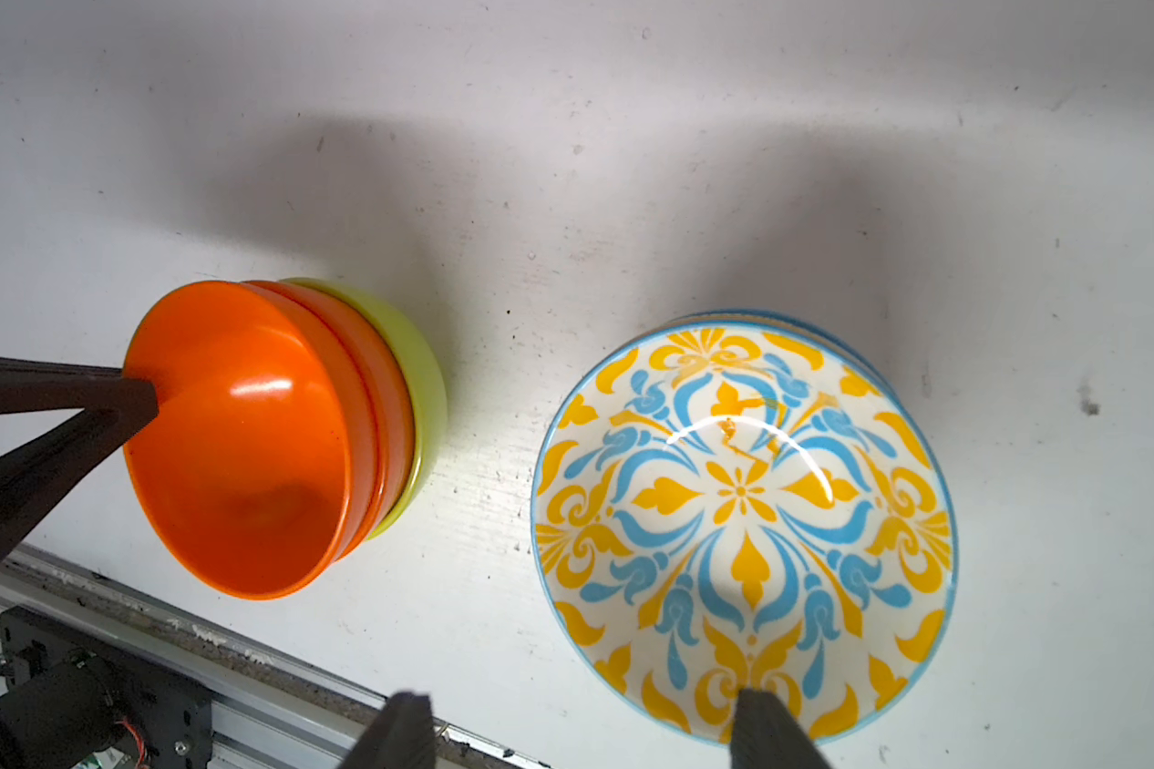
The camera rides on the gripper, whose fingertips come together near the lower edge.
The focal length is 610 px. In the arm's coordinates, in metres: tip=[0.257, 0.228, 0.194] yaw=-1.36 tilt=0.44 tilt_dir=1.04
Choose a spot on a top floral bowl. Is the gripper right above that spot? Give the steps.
Top floral bowl: at (744, 497)
Spot straight below the gripper: (707, 463)
Error right in the picture: about 0.013 m
Error up in the picture: about -0.010 m
Picture right, in the arm's axes = (cos(yaw), sin(yaw)) = (cos(-1.36), sin(-1.36)) = (0.209, -0.978)
Picture up, in the arm's axes = (-sin(yaw), cos(yaw)) = (0.978, 0.209)
Move = error right * picture right + error up * picture up = 0.013 * (0.209, -0.978) + (-0.010) * (0.978, 0.209) = (-0.007, -0.015) m
Target = tip + move = (0.257, 0.228) + (-0.007, -0.015) = (0.250, 0.213) m
Length of the move = sqrt((-0.007)^2 + (-0.015)^2) = 0.017 m
Lined up (within 0.02 m)? 0.017 < 0.02, so yes
